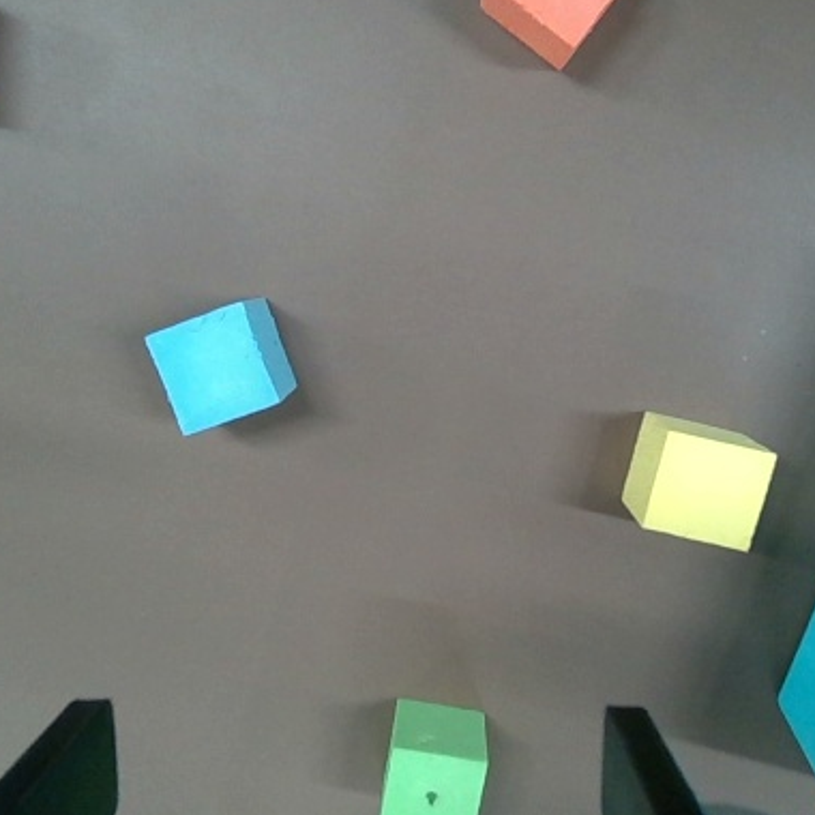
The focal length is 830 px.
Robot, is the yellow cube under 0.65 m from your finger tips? yes
